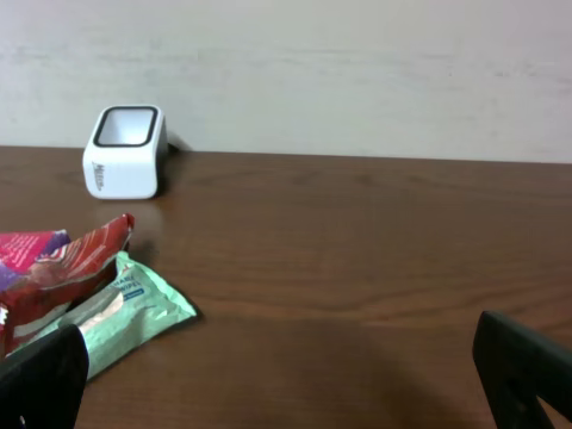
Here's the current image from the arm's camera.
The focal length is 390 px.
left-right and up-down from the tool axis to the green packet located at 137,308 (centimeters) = 10 left, then 10 down
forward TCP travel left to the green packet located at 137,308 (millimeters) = 150
